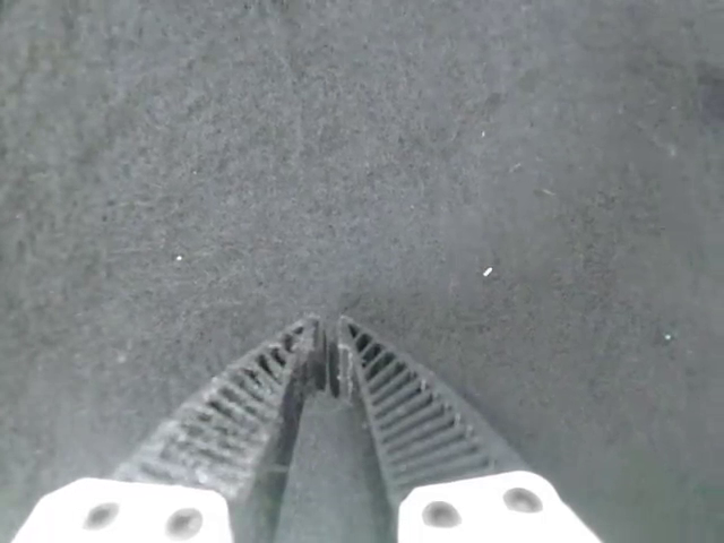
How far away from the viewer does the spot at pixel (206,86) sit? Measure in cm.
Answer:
14.0
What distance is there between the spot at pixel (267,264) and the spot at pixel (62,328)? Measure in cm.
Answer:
5.5
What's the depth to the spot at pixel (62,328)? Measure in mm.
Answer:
134
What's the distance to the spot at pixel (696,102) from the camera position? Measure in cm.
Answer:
14.0
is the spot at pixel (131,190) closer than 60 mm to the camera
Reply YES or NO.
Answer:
NO.
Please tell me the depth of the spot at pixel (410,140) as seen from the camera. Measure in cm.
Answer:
13.9
